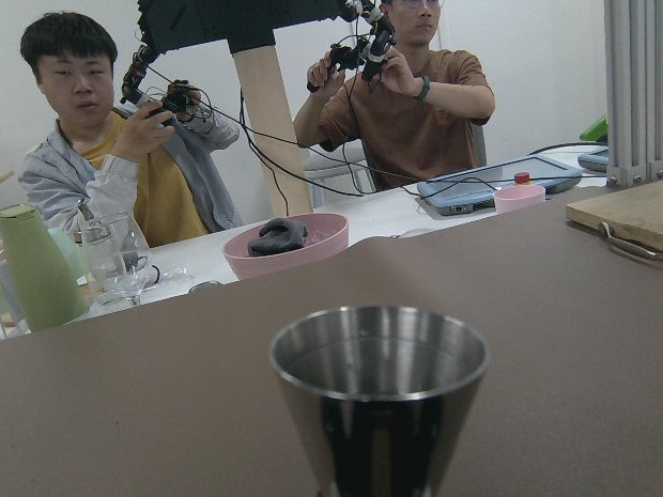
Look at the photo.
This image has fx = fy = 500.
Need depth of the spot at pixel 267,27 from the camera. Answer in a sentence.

The distance from the camera to the spot at pixel 267,27 is 42.0 in.

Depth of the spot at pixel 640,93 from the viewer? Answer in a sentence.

The image puts the spot at pixel 640,93 at a depth of 22.4 in.

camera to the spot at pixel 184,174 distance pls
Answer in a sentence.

The image puts the spot at pixel 184,174 at a depth of 58.7 in.

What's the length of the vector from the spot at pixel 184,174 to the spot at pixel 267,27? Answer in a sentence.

The distance of the spot at pixel 184,174 from the spot at pixel 267,27 is about 22.8 in.

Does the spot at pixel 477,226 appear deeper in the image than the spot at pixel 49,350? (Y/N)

Y.

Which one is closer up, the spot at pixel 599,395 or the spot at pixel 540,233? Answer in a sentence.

Comparing the spot at pixel 599,395 and the spot at pixel 540,233, the smaller distance from the camera belongs to the spot at pixel 599,395.

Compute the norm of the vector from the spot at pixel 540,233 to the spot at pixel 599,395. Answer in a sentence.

The real-world distance between the spot at pixel 540,233 and the spot at pixel 599,395 is approximately 10.9 in.

